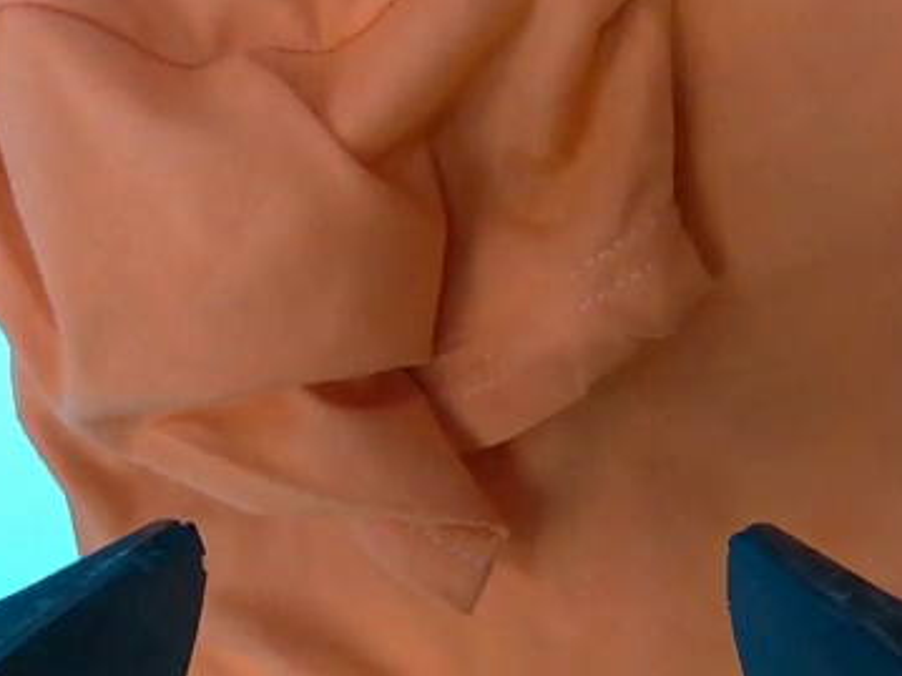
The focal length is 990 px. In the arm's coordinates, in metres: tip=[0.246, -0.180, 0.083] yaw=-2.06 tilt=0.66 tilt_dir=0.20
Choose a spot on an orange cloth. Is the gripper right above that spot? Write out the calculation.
Orange cloth: at (325, 136)
Going straight down, the gripper lands at: (608, 398)
Offset right in the image ≈ -0.042 m
Offset up in the image ≈ 0.054 m
Image right, in the arm's axes = (cos(yaw), sin(yaw)) = (cos(-2.06), sin(-2.06)) = (-0.470, -0.883)
Image up, in the arm's axes = (-sin(yaw), cos(yaw)) = (0.883, -0.470)
Move = offset right · image right + offset up · image up = -0.042 · (-0.470, -0.883) + 0.054 · (0.883, -0.470) = (0.067, 0.012) m
New position = tip + move = (0.246, -0.180) + (0.067, 0.012) = (0.313, -0.168) m
Length of the move = √(0.067² + 0.012²) = 0.068 m
Lined up (within 0.02 m)? 0.068 ≥ 0.02, so no
